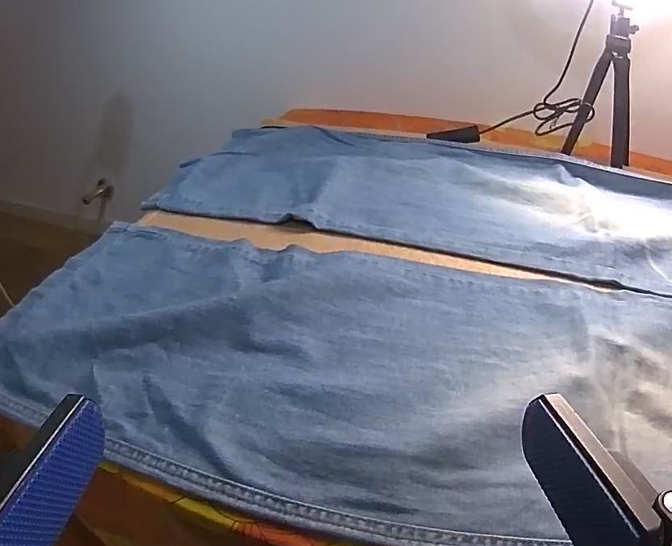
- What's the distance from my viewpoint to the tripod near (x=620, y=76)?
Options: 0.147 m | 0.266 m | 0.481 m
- 0.481 m
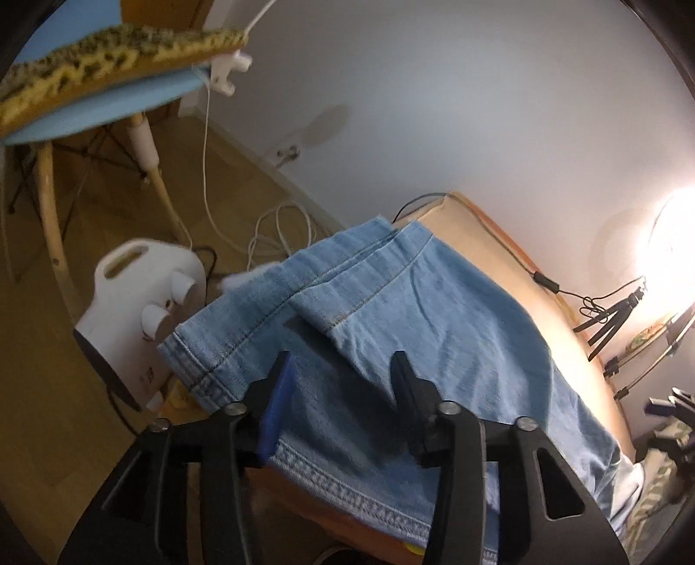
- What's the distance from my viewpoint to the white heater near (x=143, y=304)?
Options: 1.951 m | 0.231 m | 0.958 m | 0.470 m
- 0.231 m
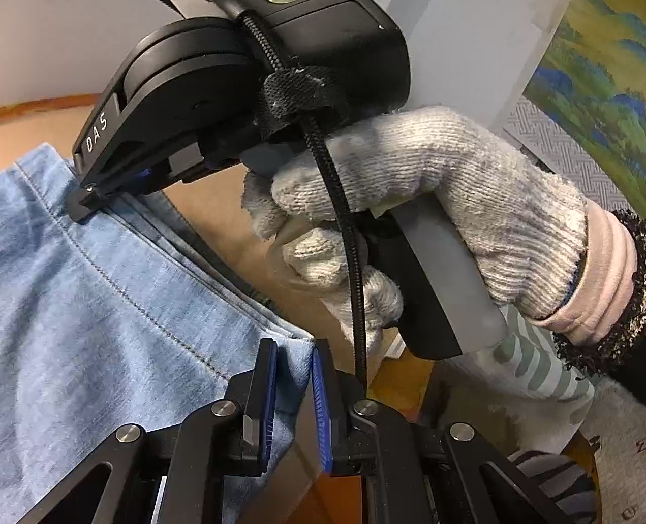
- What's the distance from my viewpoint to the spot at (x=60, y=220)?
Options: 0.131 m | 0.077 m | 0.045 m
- 0.131 m
